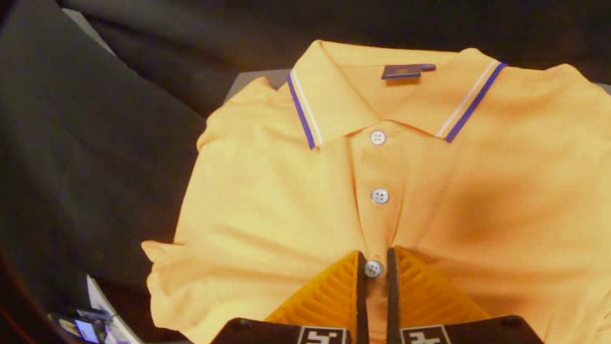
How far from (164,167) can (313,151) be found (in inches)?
34.04

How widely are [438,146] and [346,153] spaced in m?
0.055

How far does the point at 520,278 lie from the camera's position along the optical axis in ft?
0.313

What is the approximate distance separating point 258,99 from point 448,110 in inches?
6.06

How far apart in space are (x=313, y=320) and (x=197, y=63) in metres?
0.850

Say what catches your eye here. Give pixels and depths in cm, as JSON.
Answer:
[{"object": "orange polo shirt", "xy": [507, 211], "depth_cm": 11.2}, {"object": "open collar", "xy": [306, 105], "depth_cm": 18.4}, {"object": "small dark label", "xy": [408, 69], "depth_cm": 16.5}, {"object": "top button", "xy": [377, 137], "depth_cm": 15.7}]

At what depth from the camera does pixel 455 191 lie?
12.9cm

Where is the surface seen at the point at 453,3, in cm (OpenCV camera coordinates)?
(25.0, -35.8, 35.0)

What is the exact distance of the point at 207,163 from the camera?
0.219m

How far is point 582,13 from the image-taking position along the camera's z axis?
21.1 centimetres

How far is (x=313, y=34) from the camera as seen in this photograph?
54.0cm

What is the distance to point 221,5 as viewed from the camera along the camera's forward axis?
477 millimetres

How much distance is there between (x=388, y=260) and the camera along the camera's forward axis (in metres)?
0.126

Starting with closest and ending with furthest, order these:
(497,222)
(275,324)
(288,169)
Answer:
(275,324)
(497,222)
(288,169)

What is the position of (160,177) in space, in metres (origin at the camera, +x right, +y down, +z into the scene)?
(-0.526, 0.036, 0.863)

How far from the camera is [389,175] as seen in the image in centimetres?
14.6

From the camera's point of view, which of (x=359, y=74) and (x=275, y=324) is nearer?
(x=275, y=324)

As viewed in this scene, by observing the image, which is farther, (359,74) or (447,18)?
(447,18)
